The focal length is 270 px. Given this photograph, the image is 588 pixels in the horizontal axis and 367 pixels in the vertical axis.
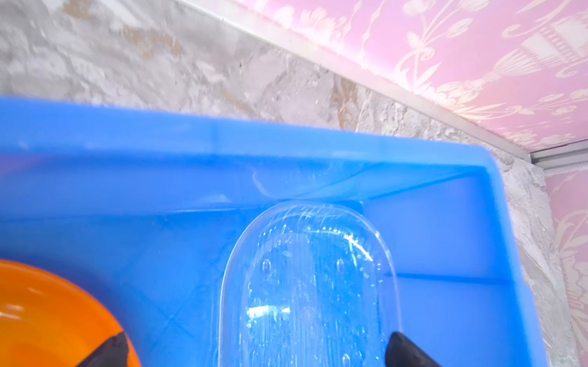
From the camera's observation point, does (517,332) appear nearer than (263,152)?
No

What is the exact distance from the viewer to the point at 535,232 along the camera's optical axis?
465 mm

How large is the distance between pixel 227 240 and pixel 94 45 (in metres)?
0.136

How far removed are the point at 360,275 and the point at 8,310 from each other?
210mm

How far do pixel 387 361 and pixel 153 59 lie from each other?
19.6 centimetres

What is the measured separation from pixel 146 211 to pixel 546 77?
447 millimetres

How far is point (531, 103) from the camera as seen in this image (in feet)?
1.343

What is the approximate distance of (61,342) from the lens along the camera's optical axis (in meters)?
0.098

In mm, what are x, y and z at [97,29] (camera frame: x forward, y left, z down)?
(150, 119, -87)

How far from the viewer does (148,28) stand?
0.170 m

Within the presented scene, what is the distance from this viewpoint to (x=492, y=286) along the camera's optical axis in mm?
174

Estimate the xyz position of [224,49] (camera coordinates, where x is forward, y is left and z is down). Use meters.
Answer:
(0.201, 0.054, -0.094)

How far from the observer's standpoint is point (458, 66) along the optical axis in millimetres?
332

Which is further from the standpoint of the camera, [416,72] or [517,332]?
[416,72]

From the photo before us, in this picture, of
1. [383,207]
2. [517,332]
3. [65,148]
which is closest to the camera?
[65,148]

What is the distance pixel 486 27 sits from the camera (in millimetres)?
282

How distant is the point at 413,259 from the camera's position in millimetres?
209

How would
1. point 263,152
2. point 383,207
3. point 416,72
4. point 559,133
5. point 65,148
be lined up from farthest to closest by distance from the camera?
1. point 559,133
2. point 416,72
3. point 383,207
4. point 263,152
5. point 65,148

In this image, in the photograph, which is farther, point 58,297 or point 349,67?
point 349,67

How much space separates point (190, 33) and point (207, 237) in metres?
0.136

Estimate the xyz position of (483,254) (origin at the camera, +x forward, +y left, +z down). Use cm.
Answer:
(17.7, -11.2, 4.1)

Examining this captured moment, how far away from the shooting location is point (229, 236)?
0.549 feet

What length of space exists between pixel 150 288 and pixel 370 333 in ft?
0.553
